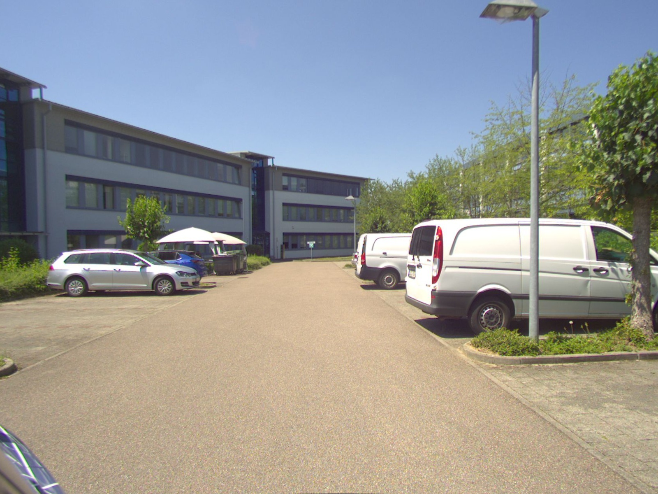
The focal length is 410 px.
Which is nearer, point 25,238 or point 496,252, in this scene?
point 496,252

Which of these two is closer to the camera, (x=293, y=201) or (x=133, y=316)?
(x=133, y=316)

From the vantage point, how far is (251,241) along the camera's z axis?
42.2m

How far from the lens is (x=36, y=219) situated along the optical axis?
23527mm

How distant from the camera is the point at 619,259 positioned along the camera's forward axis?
6412 mm

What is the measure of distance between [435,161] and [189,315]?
98.3ft

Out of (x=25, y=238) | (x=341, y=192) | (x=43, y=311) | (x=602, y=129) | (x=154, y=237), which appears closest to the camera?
(x=602, y=129)

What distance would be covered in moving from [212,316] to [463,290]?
5700 millimetres

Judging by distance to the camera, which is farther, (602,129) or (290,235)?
(290,235)

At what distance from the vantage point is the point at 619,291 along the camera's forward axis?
21.2ft

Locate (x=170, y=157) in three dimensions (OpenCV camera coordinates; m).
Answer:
(-12.40, -6.78, 32.51)

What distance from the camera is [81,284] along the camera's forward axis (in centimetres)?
1302

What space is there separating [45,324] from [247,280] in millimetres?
11803

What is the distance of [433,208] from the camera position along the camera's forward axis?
16.3m

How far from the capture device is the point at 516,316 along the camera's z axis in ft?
21.2

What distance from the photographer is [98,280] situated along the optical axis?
13.1 metres

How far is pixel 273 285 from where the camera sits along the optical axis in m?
16.6

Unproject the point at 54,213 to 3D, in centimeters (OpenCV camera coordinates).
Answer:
(-1591, -192, 2434)

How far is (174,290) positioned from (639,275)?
12.1m

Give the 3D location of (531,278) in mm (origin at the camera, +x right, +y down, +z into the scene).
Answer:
(3179, 471, 6341)

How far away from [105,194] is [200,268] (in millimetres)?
15045

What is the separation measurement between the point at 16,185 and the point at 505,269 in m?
27.1

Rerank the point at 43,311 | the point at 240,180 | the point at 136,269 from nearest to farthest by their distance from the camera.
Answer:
the point at 43,311 → the point at 136,269 → the point at 240,180
